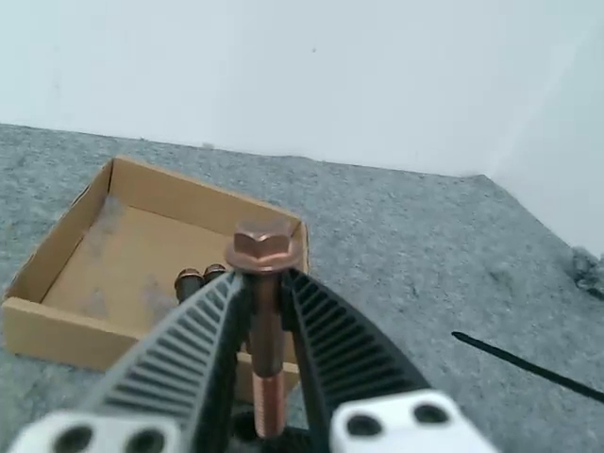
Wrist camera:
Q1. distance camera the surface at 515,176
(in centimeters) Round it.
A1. 73 centimeters.

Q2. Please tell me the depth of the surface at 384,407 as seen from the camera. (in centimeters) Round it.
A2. 7 centimeters.

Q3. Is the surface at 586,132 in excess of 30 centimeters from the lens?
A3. Yes.

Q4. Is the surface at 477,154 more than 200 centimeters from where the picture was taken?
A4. No.

